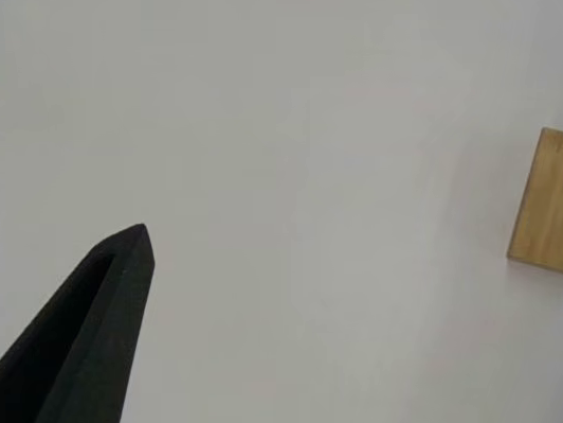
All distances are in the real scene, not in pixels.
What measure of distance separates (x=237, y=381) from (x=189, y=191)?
0.341 ft

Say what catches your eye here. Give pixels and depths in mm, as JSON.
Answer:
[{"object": "rectangular block", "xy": [557, 199], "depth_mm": 284}]

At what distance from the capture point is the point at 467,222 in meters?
0.33

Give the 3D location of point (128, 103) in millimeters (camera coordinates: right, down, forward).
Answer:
(-83, -58, 392)

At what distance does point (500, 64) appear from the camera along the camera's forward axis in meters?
0.33

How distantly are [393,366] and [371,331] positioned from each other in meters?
0.02

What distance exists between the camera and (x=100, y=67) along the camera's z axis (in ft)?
1.31

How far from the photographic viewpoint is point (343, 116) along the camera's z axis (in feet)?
1.16

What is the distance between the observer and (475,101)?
1.091 feet

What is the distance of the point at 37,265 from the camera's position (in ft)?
1.32

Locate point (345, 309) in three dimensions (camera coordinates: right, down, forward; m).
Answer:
(0.033, 0.050, 0.343)

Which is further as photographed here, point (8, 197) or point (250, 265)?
point (8, 197)

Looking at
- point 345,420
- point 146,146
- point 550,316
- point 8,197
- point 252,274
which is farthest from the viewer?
point 8,197

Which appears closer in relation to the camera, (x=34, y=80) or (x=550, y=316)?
(x=550, y=316)

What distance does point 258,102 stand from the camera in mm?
368

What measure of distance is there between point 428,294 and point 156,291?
5.80 inches

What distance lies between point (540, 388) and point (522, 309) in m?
0.04

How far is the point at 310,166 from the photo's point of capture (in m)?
0.36
